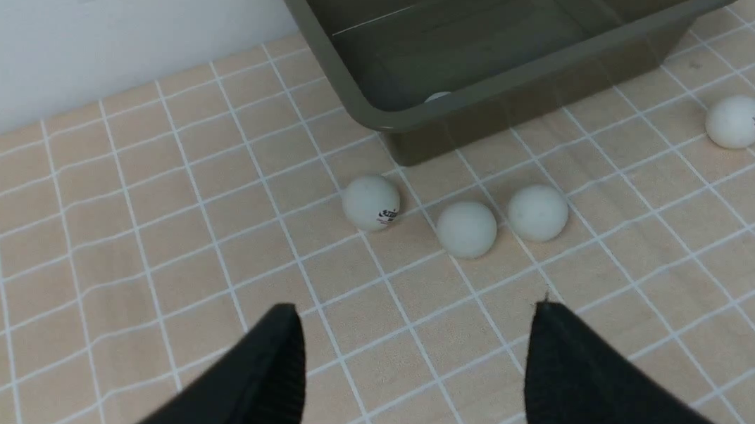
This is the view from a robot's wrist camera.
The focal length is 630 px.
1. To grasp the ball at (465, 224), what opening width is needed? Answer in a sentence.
The real width of the ball at (465, 224) is roughly 3.9cm.
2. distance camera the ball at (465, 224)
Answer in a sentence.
The camera sees the ball at (465, 224) at a depth of 41.2cm.
